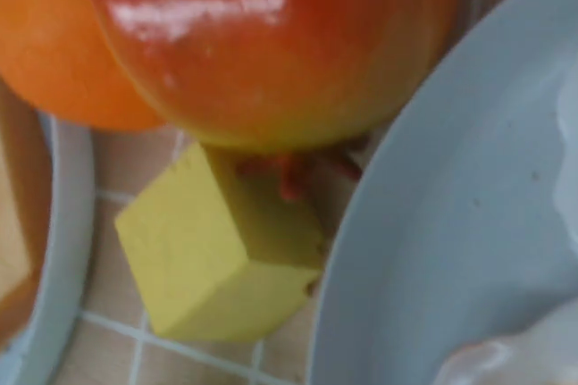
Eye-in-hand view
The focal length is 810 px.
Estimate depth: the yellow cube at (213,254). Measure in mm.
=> About 191 millimeters.
